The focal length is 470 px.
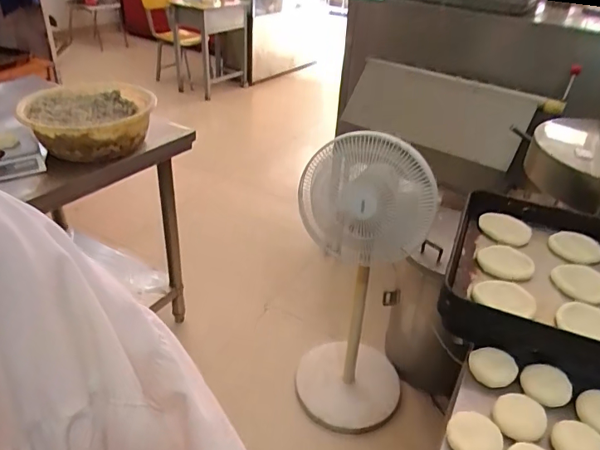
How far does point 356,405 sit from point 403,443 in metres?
0.199

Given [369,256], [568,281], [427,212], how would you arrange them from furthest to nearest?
1. [369,256]
2. [427,212]
3. [568,281]

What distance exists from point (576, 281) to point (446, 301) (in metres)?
0.251

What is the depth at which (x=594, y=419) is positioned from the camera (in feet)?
2.062

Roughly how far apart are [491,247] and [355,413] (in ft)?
3.106

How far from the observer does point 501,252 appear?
2.905 feet

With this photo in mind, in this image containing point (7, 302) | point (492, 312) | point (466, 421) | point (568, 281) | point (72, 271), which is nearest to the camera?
point (7, 302)

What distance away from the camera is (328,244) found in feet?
4.431

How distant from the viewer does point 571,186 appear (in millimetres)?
1053

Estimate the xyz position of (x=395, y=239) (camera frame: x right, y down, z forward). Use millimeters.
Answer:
(250, 38, 1209)

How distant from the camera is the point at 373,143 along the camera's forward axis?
112.1cm

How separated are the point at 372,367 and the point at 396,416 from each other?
0.570 ft

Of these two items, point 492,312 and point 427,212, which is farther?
point 427,212

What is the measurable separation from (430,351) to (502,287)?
850 mm

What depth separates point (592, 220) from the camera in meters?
0.950

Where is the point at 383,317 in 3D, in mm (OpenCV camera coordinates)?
(295, 324, 1624)

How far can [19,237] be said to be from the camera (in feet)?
0.655

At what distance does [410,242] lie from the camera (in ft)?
3.952

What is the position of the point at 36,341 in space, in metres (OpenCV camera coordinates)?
(-0.107, 0.047, 0.197)

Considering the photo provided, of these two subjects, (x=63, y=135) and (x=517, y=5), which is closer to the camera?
(x=63, y=135)

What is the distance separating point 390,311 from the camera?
5.232 ft

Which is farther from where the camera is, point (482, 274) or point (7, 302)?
point (482, 274)

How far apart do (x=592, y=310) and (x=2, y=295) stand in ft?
2.663
